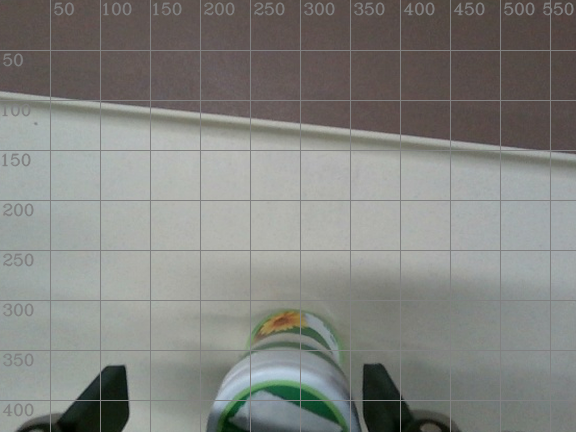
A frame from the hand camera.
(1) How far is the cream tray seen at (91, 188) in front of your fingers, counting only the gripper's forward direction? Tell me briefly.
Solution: That'd be 8.3 cm.
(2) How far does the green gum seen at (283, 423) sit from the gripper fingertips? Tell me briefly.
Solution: Close to 2.8 cm.
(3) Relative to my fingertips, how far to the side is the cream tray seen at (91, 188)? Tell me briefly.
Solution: I'd say 9.4 cm to the left.
